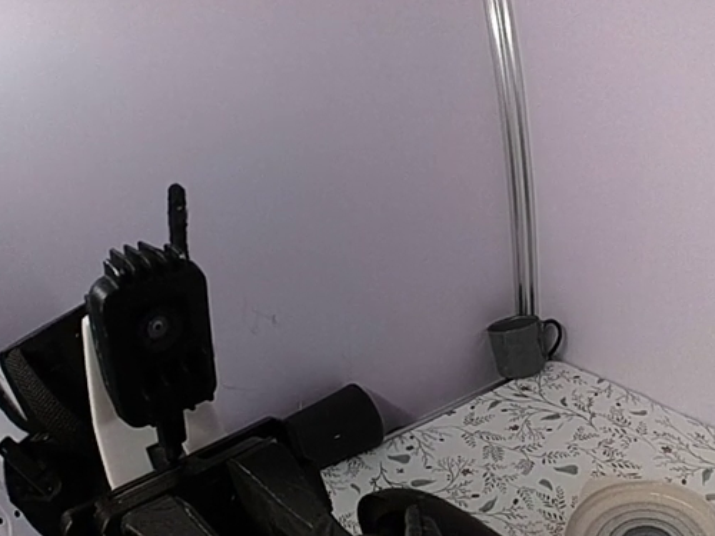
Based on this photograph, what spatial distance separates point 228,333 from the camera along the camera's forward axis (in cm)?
62.3

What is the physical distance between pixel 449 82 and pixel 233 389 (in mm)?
549

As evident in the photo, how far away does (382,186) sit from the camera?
26.91 inches

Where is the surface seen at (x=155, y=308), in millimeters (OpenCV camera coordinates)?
(-58, 11, 132)

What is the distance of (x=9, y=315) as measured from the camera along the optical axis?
1.606ft

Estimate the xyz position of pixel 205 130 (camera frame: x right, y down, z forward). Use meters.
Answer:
(-0.187, -0.169, 0.564)

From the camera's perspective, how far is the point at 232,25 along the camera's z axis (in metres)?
0.549

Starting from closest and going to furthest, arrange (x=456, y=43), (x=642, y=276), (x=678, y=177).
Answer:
(x=678, y=177)
(x=642, y=276)
(x=456, y=43)

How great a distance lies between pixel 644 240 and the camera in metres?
0.599

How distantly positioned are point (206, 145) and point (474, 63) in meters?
0.432

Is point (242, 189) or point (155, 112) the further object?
point (242, 189)

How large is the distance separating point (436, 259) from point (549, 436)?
315 mm

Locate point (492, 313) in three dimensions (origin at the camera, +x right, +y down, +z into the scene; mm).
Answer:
(234, 79, 822)

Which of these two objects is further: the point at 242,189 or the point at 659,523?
the point at 242,189

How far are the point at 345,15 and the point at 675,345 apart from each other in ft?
2.130

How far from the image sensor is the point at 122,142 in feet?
1.710

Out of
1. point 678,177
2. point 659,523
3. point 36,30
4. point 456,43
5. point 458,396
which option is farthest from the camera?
point 458,396

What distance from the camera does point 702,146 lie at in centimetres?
48.2

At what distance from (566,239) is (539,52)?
0.300m

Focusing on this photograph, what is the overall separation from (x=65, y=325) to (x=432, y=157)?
59.2cm

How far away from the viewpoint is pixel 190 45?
0.533 meters

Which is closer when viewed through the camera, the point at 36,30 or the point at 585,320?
the point at 36,30

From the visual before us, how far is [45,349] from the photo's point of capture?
200mm
